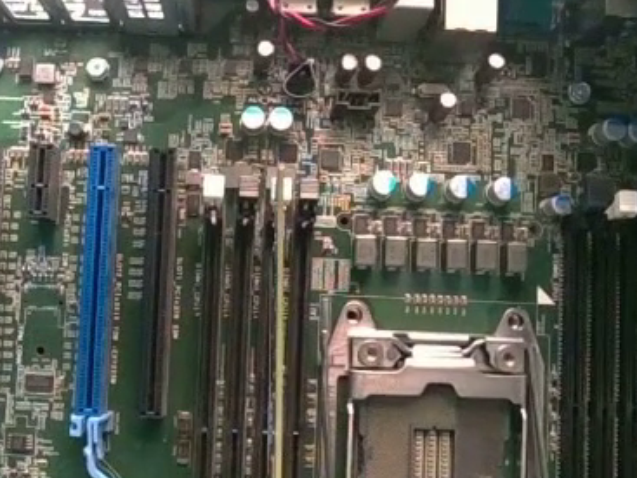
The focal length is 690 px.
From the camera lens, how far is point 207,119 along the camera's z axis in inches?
9.46

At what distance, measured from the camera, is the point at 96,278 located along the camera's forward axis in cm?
22.2

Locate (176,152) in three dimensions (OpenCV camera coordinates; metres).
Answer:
(-0.048, -0.029, 0.229)

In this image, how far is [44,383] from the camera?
22.2 cm

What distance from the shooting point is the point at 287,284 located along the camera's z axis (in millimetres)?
233

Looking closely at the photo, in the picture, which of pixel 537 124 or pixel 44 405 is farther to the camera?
pixel 537 124

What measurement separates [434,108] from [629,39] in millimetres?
78

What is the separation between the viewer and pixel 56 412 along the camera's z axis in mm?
222

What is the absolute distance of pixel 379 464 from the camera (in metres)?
0.230

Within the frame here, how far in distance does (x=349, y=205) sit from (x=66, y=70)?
0.111m

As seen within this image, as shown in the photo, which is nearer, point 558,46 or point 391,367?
point 391,367

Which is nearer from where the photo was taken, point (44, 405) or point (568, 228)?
point (44, 405)

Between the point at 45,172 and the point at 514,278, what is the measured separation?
0.540 ft

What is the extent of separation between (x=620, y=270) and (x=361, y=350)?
9.6cm

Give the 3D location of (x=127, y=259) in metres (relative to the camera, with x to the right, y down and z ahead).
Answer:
(-0.066, 0.007, 0.231)

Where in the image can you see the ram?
(280, 338)

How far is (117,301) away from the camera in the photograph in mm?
229

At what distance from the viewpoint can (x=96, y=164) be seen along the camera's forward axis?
0.224 metres
